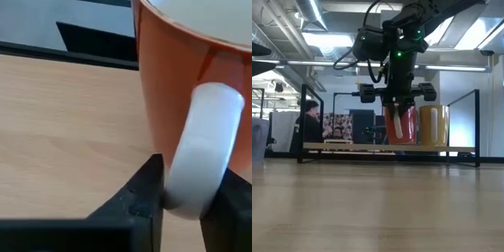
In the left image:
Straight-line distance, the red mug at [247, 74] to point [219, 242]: 0.051 meters.
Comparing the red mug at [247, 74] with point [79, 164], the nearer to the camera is the red mug at [247, 74].
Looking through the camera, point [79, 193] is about 0.172 meters away.
